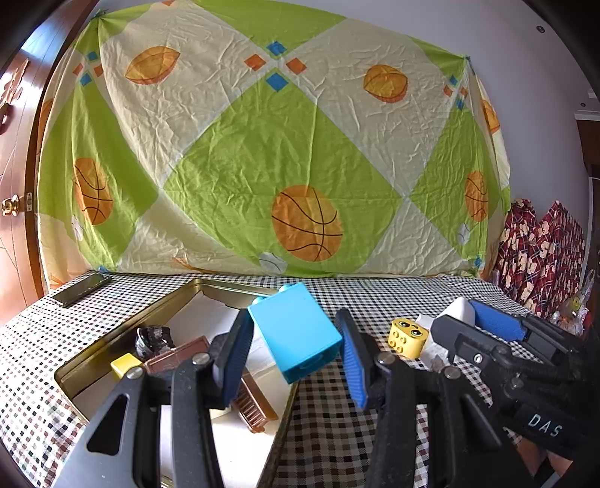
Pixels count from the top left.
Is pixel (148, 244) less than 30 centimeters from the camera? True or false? false
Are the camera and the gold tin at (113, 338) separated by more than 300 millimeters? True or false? false
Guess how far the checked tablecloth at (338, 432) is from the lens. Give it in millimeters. around 156 millimeters
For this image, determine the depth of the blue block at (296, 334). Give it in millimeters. around 99 millimeters
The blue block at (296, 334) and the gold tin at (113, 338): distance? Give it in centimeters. around 22.1 centimeters
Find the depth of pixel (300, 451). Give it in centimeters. around 13.7 centimeters
